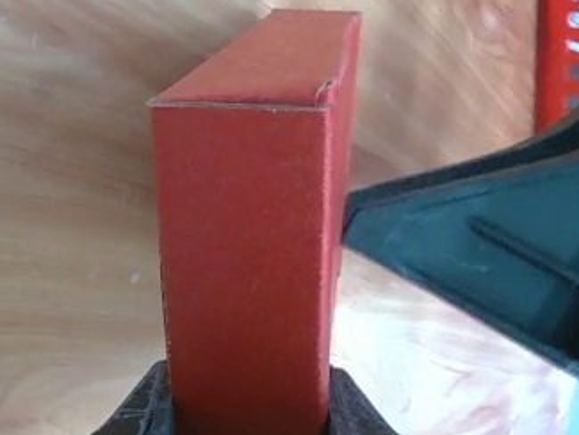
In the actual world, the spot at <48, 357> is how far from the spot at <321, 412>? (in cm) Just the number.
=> 8.8
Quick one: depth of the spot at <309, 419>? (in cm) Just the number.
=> 11.5
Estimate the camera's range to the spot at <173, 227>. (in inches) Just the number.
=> 4.2
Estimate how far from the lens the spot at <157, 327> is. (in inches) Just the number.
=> 8.2
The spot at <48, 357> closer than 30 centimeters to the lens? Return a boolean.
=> True
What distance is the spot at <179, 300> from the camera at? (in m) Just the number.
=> 0.112
